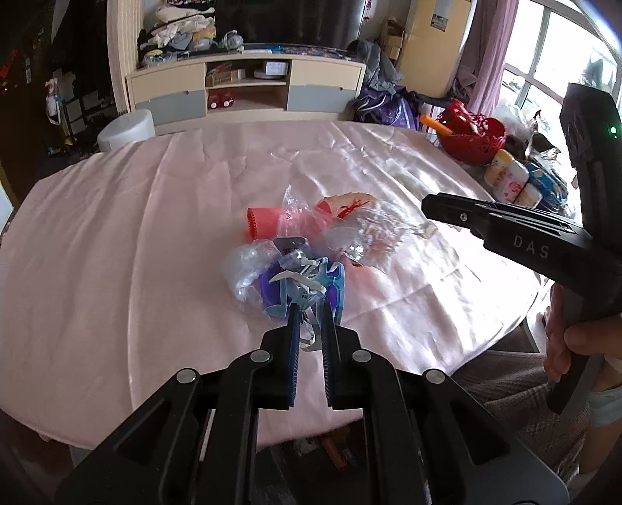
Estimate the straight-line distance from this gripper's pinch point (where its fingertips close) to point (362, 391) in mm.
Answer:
69

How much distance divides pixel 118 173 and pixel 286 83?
4.181 feet

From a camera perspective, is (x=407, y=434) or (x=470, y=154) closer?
(x=407, y=434)

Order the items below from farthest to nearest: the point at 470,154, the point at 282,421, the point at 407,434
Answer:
the point at 470,154 → the point at 282,421 → the point at 407,434

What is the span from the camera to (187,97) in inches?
41.13

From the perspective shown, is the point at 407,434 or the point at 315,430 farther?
the point at 315,430

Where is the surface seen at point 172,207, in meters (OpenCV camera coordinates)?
(-0.176, -0.054, 0.263)

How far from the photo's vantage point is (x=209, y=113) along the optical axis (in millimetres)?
1199

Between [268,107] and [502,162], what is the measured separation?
4.407 feet

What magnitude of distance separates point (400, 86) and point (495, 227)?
182.4cm

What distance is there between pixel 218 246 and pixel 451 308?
26.3 cm

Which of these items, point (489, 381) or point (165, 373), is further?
point (489, 381)

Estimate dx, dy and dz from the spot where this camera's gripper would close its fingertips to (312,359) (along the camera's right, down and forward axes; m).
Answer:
(0.001, 0.055, 0.051)

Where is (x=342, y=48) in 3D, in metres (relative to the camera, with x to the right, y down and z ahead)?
(0.230, -1.535, 1.333)

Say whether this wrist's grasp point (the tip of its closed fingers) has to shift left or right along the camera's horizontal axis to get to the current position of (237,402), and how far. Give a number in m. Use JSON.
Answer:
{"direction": "left", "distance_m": 0.020}

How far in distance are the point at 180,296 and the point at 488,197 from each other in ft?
1.775

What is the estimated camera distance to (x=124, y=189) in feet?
0.894

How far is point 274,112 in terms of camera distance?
4.319 ft

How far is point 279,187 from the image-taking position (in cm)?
31.3

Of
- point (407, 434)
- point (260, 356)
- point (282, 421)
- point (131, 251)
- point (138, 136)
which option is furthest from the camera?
point (138, 136)

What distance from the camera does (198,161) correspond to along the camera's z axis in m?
0.332

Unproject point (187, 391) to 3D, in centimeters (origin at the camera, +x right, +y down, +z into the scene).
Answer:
(-3.7, 4.2, 5.5)

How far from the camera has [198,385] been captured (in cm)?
6.0

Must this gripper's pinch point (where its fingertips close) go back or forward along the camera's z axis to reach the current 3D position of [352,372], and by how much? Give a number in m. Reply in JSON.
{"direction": "back", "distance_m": 0.059}

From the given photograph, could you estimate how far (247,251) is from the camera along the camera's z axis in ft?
0.665

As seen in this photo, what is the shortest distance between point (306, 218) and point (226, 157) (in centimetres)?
22.4

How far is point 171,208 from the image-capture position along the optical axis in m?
0.262
